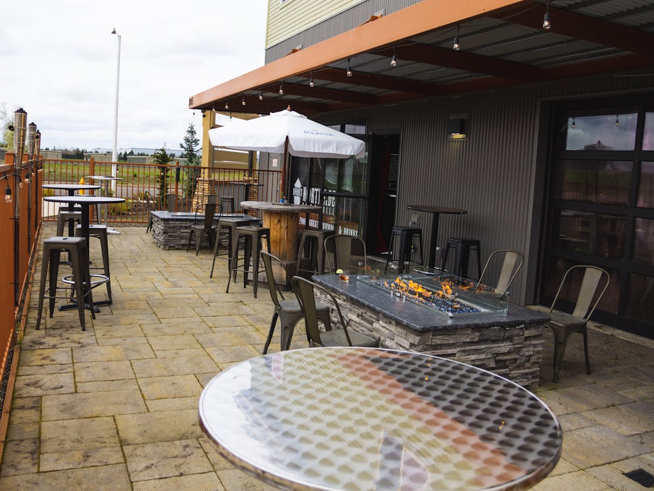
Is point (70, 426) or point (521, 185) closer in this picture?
point (70, 426)

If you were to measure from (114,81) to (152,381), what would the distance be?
14079 millimetres

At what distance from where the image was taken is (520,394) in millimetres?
2063

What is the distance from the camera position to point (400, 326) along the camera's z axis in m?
3.78

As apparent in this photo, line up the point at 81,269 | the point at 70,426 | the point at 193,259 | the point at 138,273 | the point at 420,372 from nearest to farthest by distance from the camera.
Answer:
the point at 420,372
the point at 70,426
the point at 81,269
the point at 138,273
the point at 193,259

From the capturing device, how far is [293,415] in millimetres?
1780

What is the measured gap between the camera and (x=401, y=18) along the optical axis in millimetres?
4973

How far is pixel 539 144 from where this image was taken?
6467 millimetres

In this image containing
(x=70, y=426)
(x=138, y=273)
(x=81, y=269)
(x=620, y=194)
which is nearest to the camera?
(x=70, y=426)

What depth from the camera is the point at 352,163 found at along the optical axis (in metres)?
10.2

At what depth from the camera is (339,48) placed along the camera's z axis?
6.01m

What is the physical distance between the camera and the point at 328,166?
1092 cm

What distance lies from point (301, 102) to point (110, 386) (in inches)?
329

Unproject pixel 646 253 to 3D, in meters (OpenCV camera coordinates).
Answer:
(3.02, 0.08, 5.52)

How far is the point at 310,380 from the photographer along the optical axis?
6.93 feet

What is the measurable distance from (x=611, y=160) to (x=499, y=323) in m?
3.03

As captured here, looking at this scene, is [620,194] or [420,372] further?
[620,194]

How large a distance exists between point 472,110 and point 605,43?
2924 millimetres

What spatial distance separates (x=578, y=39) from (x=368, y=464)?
14.4 ft

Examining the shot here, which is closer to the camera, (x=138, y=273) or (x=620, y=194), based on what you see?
(x=620, y=194)

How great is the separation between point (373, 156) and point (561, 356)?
19.8 feet

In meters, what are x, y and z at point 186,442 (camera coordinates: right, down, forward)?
(-0.73, 1.02, 2.99)

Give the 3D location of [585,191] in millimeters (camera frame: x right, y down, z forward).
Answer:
(2749, -572, 6198)
